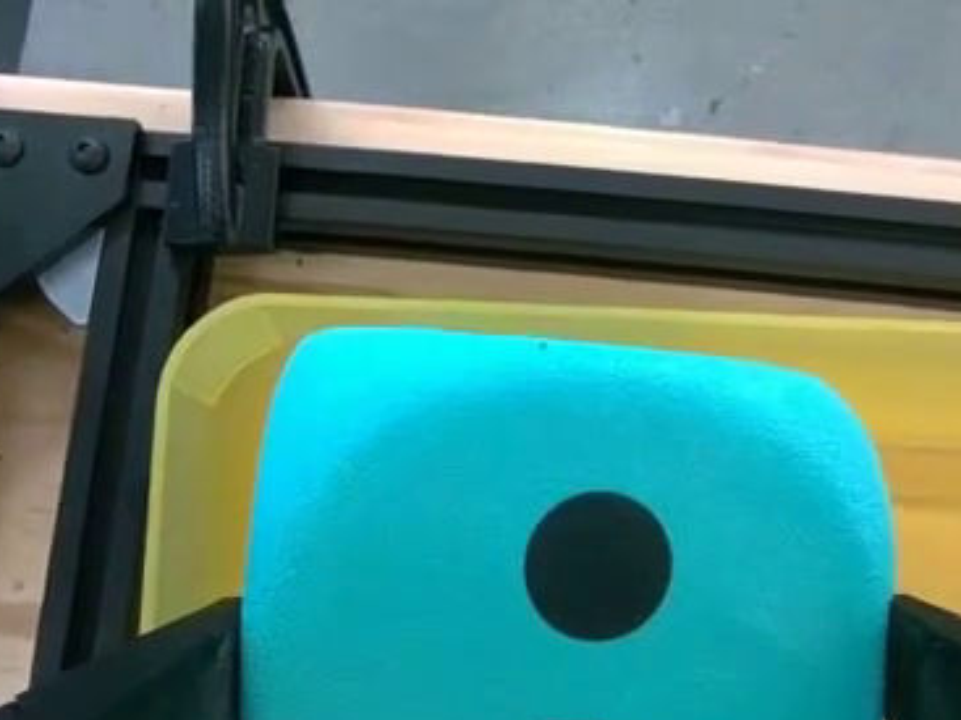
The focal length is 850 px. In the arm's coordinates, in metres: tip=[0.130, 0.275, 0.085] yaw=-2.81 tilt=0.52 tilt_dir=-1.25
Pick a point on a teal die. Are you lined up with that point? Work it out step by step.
Teal die: at (561, 666)
Going straight down, the gripper lands at: (570, 626)
Error right in the picture ≈ -0.002 m
Error up in the picture ≈ -0.005 m
Picture right, in the arm's axes = (cos(yaw), sin(yaw)) = (cos(-2.81), sin(-2.81)) = (-0.946, -0.326)
Picture up, in the arm's axes = (-sin(yaw), cos(yaw)) = (0.326, -0.946)
Move = error right · picture right + error up · picture up = -0.002 · (-0.946, -0.326) + (-0.005) · (0.326, -0.946) = (0.000, 0.005) m
Target = tip + move = (0.130, 0.275) + (0.000, 0.005) = (0.130, 0.280) m
Distance to move = √(0.000² + 0.005²) = 0.005 m
Lined up (within 0.02 m)? 0.005 < 0.02, so yes
